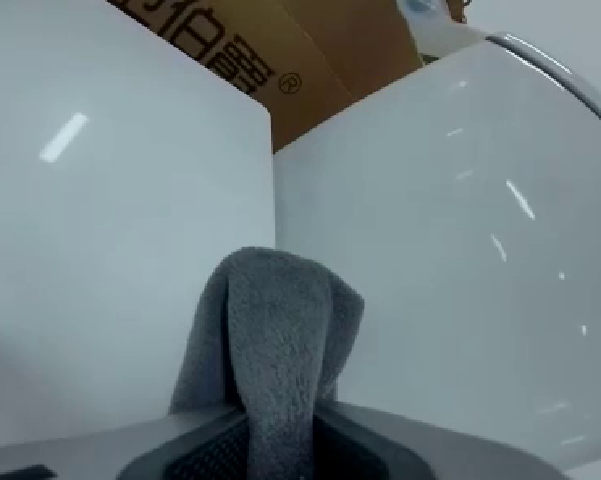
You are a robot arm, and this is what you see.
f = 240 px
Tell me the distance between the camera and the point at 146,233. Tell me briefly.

Maybe 11.1 cm.

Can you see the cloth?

yes

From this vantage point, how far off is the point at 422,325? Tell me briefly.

13.0 cm.

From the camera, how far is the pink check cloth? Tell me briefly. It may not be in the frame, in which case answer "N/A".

N/A

